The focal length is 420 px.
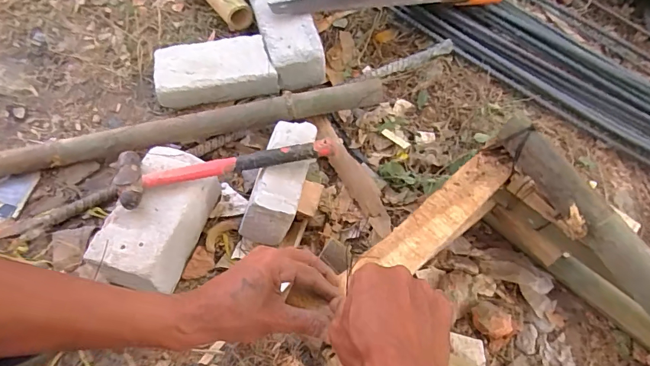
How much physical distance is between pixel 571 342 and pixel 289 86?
64.5 cm

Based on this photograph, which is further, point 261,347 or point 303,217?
point 303,217

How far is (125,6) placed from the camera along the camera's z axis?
35.41 inches

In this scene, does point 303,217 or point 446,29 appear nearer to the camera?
point 303,217

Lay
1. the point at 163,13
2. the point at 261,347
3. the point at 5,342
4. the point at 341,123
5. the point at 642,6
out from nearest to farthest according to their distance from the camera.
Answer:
the point at 5,342 → the point at 261,347 → the point at 341,123 → the point at 163,13 → the point at 642,6

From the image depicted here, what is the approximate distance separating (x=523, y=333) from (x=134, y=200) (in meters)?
0.601

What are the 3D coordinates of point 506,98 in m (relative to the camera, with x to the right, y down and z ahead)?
(0.374, -0.174, 0.866)

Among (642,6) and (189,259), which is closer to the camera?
(189,259)

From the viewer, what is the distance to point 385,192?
2.436 feet

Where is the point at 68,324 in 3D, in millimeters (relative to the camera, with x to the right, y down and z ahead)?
(-202, 111, 331)

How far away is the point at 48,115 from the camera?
76.6 centimetres

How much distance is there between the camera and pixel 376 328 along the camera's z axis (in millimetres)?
303

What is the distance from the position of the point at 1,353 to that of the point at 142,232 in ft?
0.871

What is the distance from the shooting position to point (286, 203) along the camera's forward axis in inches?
24.54

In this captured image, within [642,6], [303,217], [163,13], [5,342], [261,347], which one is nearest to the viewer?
[5,342]

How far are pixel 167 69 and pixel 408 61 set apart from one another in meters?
0.473

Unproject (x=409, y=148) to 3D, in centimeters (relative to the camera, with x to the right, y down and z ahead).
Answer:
(16.1, -6.5, 79.9)

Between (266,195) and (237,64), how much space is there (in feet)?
0.974

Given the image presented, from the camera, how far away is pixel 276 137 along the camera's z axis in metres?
0.679

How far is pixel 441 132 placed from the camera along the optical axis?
823 mm

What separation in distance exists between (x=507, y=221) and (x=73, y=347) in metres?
0.597

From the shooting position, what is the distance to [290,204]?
2.048 ft

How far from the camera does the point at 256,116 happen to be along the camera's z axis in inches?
28.77
